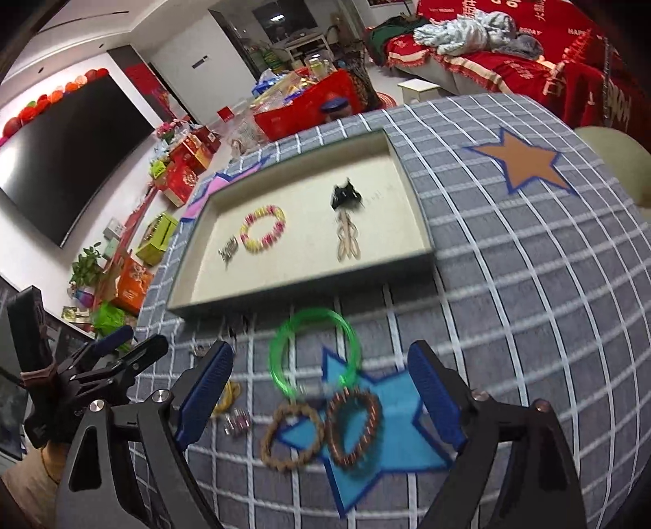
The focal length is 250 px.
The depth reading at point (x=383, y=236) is twenty-three centimetres.
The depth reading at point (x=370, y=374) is seventeen centimetres.
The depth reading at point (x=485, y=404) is six centimetres.
